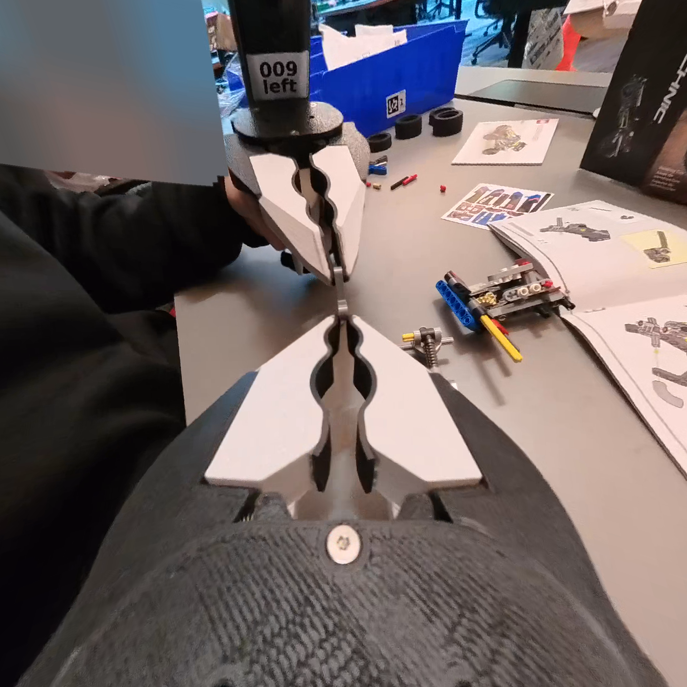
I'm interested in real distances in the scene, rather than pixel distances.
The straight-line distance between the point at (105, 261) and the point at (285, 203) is two hundred fifty-seven millimetres.
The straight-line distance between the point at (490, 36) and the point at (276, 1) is five thousand four hundred seventy-eight millimetres.
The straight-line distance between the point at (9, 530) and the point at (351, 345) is one hundred seventy-two millimetres.
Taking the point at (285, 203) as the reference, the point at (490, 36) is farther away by three thousand five hundred twenty-two millimetres.
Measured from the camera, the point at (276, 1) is one hundred fifty-four millimetres away.
